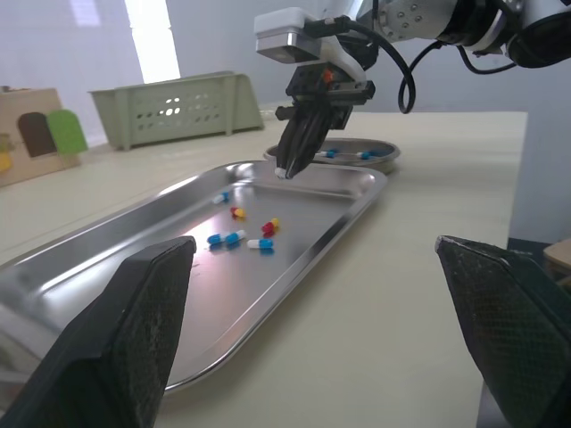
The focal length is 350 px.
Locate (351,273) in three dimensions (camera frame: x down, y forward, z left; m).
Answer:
(0.041, 0.236, -0.040)

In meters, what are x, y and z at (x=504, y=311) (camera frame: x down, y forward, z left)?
(0.021, 0.072, -0.044)

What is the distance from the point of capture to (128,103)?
25.55 inches

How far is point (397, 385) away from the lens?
0.511 ft

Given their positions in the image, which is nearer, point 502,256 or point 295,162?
point 502,256

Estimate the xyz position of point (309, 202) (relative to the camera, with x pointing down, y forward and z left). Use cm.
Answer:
(-0.9, 35.1, -1.8)

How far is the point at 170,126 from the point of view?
2.247 ft

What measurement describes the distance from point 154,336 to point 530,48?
0.396 meters

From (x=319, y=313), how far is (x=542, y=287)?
0.148 metres

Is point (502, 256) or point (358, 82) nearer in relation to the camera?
point (502, 256)

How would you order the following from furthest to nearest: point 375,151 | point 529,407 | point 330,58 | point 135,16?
point 135,16 → point 375,151 → point 330,58 → point 529,407

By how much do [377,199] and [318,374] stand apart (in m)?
0.208

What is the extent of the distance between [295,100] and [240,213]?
4.76 inches

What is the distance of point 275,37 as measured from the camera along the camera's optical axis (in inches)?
10.57

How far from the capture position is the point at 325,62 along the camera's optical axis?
0.309 meters

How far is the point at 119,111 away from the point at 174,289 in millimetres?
660

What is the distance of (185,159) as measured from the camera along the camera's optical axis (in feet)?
1.855

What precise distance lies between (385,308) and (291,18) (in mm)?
214

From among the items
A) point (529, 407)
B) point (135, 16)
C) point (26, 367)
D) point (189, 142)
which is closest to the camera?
point (529, 407)

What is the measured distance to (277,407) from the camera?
0.150m

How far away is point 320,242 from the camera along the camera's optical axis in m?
0.246

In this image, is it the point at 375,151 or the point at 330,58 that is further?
the point at 375,151

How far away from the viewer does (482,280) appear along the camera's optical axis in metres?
0.079
